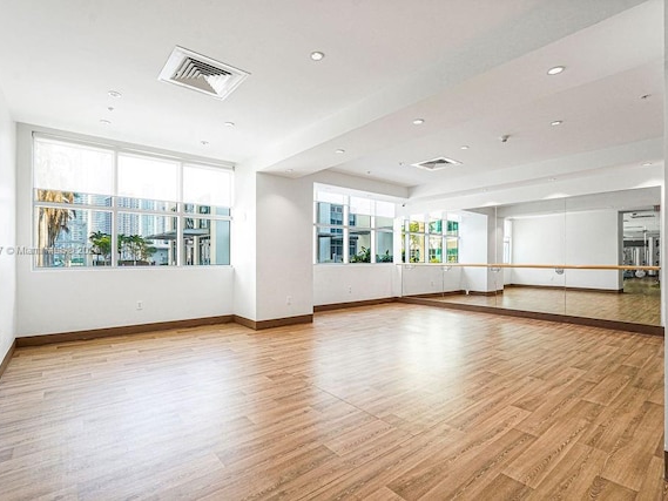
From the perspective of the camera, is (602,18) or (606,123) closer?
(602,18)

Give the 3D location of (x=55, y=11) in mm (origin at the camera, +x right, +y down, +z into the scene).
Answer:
(-2088, -1795, 2532)

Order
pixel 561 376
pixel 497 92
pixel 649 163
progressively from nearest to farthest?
pixel 497 92 < pixel 561 376 < pixel 649 163

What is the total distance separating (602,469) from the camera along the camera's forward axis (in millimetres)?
2179

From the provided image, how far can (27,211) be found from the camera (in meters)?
4.75

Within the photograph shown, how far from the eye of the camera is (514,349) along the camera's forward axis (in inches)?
195

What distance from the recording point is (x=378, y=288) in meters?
9.39

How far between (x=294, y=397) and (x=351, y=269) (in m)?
5.73

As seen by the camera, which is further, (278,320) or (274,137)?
(278,320)

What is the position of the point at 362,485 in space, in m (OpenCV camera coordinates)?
(0.16, 1.32, 1.96)

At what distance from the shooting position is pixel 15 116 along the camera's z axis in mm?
4441

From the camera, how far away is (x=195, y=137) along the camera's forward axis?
5.31m

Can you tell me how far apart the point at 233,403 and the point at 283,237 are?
379 centimetres

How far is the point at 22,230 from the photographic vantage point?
15.5 feet

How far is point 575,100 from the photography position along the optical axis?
4.20 meters

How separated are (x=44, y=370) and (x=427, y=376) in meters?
4.27

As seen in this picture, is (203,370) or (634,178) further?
(634,178)

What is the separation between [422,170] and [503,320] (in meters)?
3.54

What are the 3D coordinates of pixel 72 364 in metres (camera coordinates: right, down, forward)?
(-3.10, 1.35, 4.00)

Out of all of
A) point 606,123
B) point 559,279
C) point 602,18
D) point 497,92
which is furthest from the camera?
point 559,279

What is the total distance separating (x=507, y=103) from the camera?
137 inches

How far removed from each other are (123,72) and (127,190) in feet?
8.99

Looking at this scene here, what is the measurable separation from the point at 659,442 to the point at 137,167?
704 centimetres
